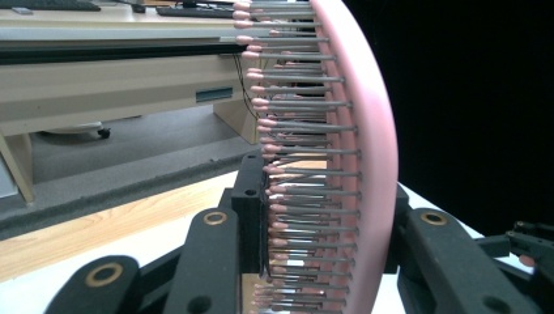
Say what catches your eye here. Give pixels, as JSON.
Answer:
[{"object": "bristles", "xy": [307, 153]}]

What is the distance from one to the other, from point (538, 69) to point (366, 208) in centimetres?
104.3

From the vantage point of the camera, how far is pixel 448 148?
1.025m

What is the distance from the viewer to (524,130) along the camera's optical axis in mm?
844

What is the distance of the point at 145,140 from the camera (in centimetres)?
175.6

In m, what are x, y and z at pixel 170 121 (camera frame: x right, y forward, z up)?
(-0.758, 2.004, 0.257)

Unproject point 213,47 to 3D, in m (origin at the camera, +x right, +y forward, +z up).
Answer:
(-0.241, 1.063, 0.411)

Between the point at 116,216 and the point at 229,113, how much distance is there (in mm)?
1577

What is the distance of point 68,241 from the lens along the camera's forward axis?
15.63 inches

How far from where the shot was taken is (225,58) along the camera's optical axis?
145.0 centimetres

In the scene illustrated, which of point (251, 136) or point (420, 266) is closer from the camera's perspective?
point (420, 266)

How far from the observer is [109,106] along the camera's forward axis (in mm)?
1264

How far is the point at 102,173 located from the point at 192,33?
2.787ft

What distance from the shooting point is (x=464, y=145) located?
3.220 feet

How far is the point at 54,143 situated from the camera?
5.376ft

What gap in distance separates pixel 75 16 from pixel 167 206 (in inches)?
42.96

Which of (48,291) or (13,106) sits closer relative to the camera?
(48,291)

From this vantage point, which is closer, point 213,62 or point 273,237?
point 273,237
